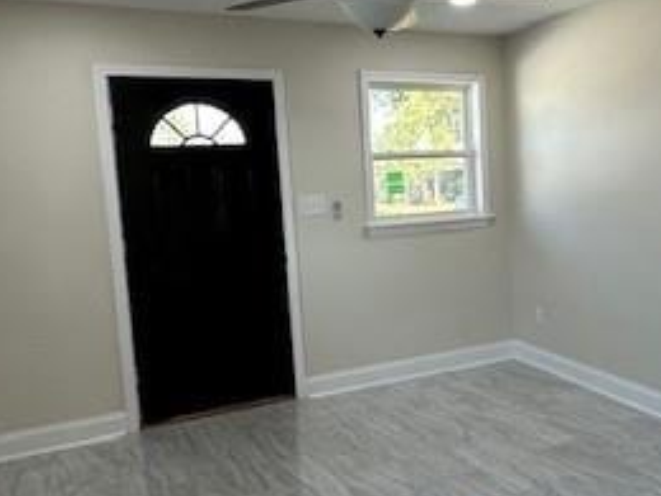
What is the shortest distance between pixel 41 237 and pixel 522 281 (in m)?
3.06

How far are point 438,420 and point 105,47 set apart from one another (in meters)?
2.82

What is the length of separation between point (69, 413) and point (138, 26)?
220cm

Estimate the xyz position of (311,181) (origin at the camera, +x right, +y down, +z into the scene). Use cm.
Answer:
(-7, -43, 436)

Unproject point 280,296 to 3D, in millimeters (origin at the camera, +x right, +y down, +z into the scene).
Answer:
(-255, 305, 4407)

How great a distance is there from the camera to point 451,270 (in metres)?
4.72

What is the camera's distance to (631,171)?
358cm

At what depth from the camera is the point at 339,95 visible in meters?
4.38

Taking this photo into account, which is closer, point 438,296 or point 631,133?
point 631,133

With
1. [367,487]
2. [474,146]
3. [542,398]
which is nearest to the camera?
[367,487]

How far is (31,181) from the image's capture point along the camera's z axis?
394 centimetres

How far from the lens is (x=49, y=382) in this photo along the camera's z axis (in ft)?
13.3

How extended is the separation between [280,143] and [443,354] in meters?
1.87

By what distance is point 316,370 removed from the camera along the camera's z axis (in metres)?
4.48

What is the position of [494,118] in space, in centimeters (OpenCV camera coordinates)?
(124, -96, 472)

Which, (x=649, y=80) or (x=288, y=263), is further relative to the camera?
(x=288, y=263)

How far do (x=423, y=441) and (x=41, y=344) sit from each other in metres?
2.15

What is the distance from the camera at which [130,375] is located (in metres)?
4.17

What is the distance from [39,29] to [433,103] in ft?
7.88

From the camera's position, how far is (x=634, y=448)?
125 inches

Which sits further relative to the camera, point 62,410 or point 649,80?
point 62,410

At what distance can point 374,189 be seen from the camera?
4.53 m

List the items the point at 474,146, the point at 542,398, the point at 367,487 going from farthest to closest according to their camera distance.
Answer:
the point at 474,146, the point at 542,398, the point at 367,487
